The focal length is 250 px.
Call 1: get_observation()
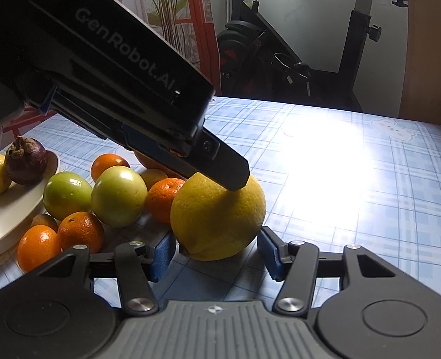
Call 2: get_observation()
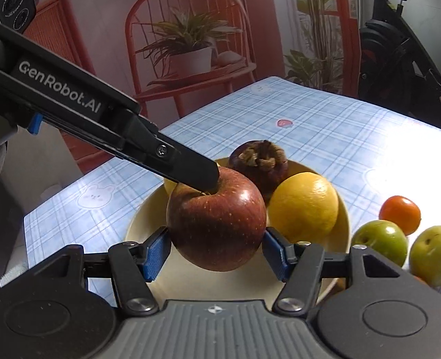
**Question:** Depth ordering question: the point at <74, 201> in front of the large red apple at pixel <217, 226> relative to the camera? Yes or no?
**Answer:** no

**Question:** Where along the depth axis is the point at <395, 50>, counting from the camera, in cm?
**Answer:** 76.0

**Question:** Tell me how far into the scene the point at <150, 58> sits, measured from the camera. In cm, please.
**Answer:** 72.6

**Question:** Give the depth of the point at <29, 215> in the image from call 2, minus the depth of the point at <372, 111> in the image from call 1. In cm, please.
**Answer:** -65.7

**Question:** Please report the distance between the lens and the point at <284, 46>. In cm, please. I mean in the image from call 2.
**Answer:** 81.5

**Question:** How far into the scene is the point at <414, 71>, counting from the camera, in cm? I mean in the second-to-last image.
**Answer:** 32.9

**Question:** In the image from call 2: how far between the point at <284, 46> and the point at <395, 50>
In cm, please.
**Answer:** 48.2

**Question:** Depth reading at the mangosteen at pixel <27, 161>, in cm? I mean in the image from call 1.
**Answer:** 23.3

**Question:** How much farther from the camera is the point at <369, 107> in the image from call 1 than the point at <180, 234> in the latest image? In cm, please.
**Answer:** 85.3

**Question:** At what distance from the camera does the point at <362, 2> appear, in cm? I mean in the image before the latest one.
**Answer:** 55.3

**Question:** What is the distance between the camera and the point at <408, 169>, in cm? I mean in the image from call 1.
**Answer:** 20.9

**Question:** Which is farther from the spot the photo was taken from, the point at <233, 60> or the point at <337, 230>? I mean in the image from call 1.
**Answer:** point at <233, 60>

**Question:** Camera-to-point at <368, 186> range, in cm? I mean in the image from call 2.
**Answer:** 25.1

